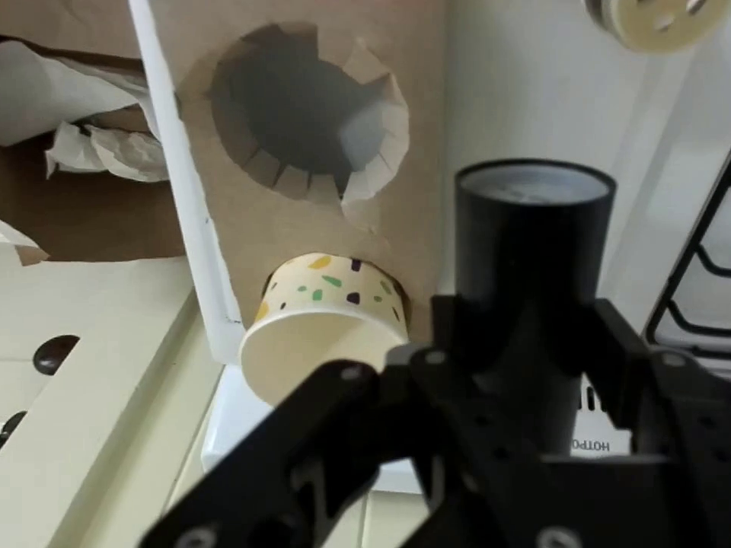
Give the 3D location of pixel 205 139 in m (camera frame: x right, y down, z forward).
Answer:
(-0.068, -0.057, 0.246)

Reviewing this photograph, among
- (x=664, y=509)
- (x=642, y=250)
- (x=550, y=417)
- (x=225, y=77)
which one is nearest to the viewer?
(x=664, y=509)

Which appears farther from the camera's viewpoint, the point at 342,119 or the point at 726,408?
the point at 342,119

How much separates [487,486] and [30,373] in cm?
79.0

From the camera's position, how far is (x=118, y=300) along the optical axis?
680 mm

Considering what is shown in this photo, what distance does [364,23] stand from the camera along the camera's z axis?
20.7 cm

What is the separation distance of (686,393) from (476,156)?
0.758 ft

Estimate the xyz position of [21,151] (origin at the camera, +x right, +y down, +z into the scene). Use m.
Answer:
(-0.347, -0.124, 0.603)

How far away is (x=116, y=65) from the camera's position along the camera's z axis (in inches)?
18.34

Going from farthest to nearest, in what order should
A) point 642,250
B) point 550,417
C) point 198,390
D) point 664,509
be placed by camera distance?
1. point 198,390
2. point 642,250
3. point 550,417
4. point 664,509

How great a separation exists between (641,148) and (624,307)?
164 mm

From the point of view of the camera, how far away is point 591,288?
14.5 centimetres

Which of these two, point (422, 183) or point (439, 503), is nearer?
point (439, 503)

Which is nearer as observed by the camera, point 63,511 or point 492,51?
point 492,51

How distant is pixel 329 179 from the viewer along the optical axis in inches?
10.65

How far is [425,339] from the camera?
0.306m

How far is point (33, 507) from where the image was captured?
472mm

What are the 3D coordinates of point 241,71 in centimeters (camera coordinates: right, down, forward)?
(-5.6, -9.2, 26.1)

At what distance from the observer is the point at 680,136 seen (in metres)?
0.337

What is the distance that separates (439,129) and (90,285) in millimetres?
750

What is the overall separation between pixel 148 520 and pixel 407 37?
0.439m

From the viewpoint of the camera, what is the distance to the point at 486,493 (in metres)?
0.076

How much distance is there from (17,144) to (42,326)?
29.0 cm
